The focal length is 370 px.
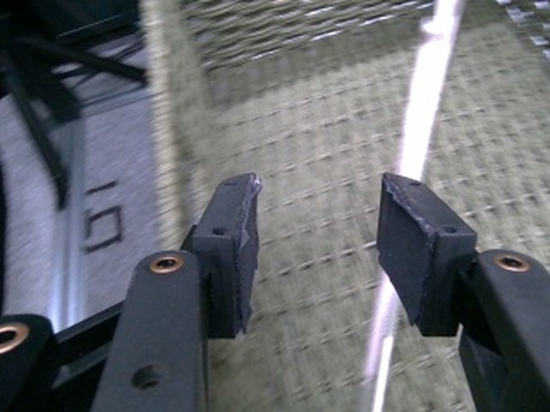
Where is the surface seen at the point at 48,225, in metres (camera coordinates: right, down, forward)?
(-0.656, 0.057, 1.111)

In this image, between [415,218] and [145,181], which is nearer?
[415,218]

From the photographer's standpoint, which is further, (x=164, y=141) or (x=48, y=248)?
(x=48, y=248)

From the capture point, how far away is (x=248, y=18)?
27.8 centimetres

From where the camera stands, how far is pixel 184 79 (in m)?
0.205

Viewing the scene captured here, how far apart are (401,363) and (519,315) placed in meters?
0.150

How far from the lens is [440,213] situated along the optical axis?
87 millimetres

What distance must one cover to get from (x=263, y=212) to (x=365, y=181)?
0.231 ft

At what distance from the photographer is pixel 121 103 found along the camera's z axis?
1.304 m

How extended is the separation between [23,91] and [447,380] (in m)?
1.237

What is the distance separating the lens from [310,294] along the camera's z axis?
21.7 cm

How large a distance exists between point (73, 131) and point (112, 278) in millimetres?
571

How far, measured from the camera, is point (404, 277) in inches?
3.65

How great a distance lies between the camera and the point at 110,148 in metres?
1.218

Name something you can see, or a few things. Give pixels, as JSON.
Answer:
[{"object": "white clothes hanger", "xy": [421, 136]}]

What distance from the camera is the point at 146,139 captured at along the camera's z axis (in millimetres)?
1208

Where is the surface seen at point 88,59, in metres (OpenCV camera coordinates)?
(-0.565, -0.447, 1.152)

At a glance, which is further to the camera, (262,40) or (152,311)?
(262,40)
